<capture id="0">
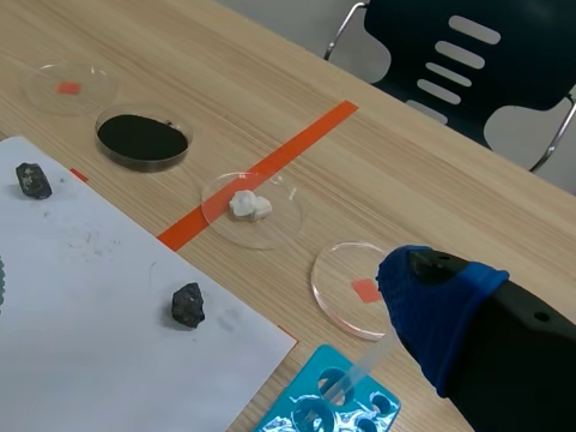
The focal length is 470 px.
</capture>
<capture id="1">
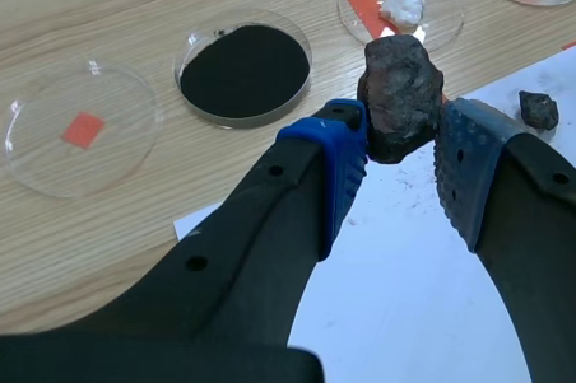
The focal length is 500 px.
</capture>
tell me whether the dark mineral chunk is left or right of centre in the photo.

right

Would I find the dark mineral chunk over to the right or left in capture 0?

left

